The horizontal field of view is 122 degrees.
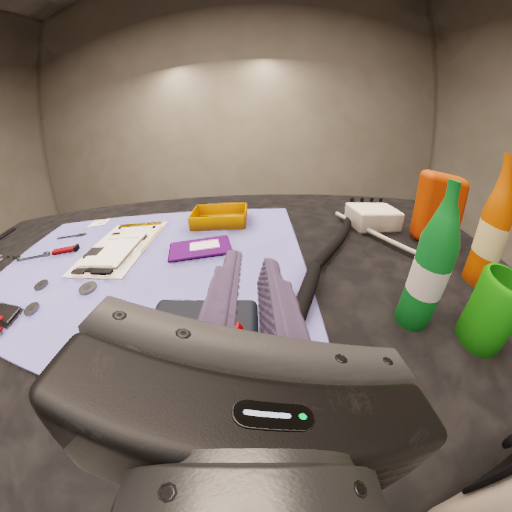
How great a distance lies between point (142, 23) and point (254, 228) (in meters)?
2.631

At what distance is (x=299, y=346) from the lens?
7.2cm

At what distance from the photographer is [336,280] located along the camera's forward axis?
36.3 cm

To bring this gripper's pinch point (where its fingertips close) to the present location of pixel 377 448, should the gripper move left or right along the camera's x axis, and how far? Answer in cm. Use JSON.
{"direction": "right", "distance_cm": 3.3}

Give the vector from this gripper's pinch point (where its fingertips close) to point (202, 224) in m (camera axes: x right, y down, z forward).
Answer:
(-0.114, -0.080, 0.333)

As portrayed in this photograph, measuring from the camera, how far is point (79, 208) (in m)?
2.333

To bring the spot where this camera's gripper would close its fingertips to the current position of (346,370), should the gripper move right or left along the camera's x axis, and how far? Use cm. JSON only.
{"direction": "right", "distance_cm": 3.3}

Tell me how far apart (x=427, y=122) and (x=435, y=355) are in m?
2.794

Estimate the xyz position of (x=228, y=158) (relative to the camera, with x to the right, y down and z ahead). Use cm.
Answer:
(-26.1, -92.6, 213.7)

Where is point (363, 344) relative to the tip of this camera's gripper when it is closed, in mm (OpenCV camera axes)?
(131, 94, 63)

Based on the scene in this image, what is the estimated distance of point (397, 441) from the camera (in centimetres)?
3.9

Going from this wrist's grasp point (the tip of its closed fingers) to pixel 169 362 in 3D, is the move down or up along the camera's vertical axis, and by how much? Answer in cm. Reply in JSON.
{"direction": "down", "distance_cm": 1.7}

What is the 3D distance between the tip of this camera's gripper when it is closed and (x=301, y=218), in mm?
447

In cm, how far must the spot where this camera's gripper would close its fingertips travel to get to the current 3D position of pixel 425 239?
19.3

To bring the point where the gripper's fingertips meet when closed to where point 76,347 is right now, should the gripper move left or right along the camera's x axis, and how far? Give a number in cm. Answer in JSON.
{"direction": "left", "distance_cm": 4.0}

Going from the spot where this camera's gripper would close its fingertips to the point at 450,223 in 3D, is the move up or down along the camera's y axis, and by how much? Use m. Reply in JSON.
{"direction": "up", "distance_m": 0.043}

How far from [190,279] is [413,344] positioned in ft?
1.084

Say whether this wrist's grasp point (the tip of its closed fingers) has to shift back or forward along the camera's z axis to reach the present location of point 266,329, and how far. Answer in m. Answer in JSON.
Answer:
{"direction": "back", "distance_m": 0.069}

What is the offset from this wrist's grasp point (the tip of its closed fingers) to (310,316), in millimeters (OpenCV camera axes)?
(73, 66, 102)

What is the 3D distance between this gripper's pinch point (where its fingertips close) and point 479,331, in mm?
290
